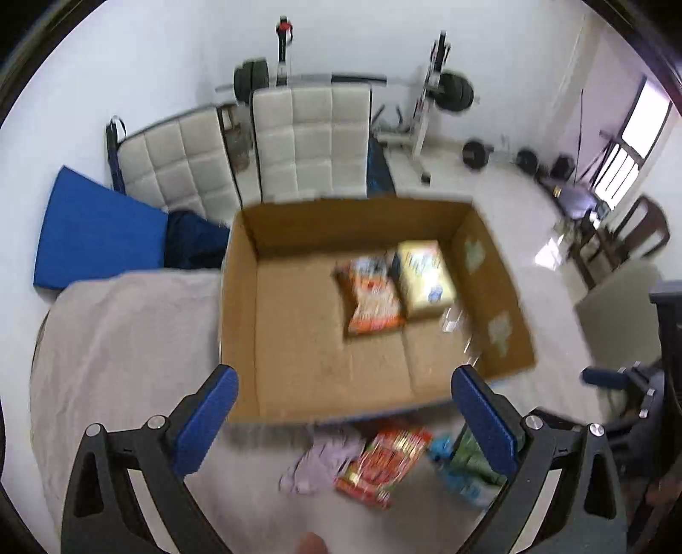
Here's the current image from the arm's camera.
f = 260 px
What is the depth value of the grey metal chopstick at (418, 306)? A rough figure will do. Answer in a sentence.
I can't tell, because I don't see any grey metal chopstick.
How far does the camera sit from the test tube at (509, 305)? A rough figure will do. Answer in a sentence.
I don't see the test tube anywhere in the frame.
Range to the cardboard box at (243, 307)? A rough figure will do. Tell me briefly.
Approximately 303mm.
Now find how far the pale yellow pack at (426, 279) is from the point at (553, 226). A rough figure will do. Answer in a sentence.
It comes to 2092mm.
Depth reading at the orange-and-white bag at (371, 298)? A rough figure will do. Tell me briefly.
Roughly 351mm from the viewpoint.
The point at (459, 220) or the barbell rack at (431, 85), farther from camera? Answer in a sentence.
The barbell rack at (431, 85) is farther.
